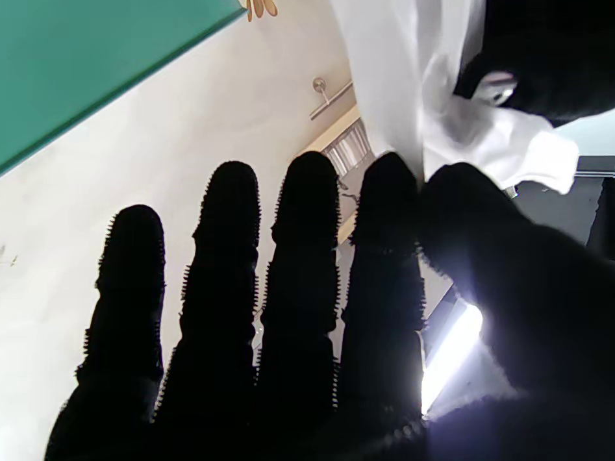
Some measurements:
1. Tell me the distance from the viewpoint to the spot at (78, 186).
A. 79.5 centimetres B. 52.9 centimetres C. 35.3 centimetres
B
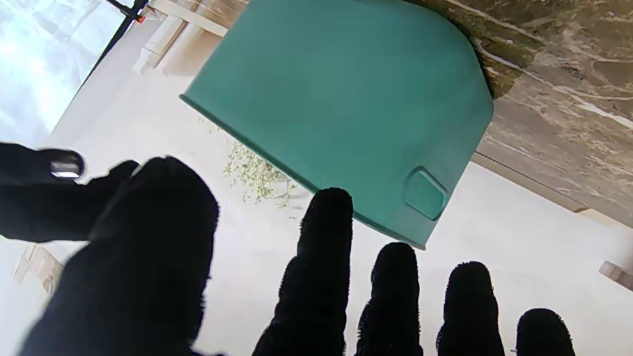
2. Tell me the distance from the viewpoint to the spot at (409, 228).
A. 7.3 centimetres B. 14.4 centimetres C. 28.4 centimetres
C
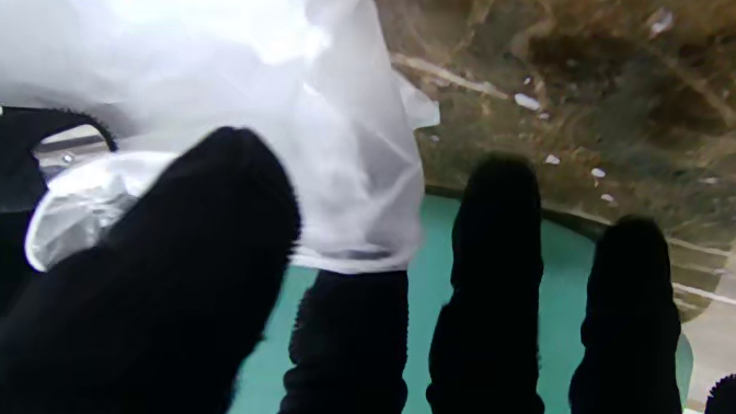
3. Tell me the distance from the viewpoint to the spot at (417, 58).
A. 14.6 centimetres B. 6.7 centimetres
A
